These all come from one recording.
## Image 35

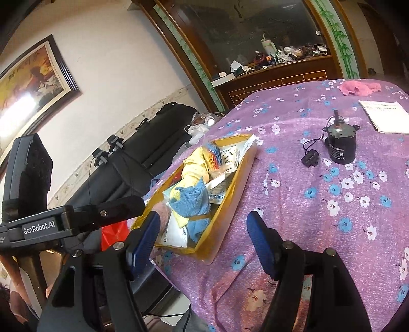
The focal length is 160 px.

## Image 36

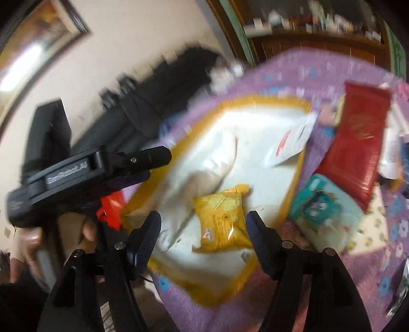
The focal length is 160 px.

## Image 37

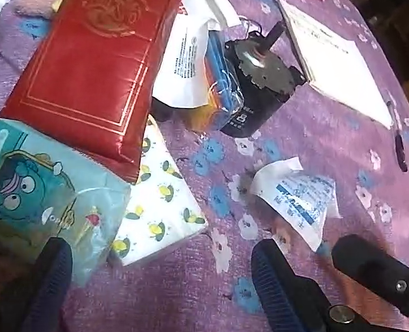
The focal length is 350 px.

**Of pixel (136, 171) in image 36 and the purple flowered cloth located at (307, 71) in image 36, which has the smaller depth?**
Pixel (136, 171) in image 36

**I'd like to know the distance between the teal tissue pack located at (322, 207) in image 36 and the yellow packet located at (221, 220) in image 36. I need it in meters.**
0.10 metres

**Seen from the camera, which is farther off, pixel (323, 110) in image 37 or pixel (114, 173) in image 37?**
Pixel (323, 110) in image 37

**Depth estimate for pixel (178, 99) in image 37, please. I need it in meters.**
0.21 metres

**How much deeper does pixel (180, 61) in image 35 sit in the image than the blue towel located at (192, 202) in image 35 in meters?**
1.26 metres

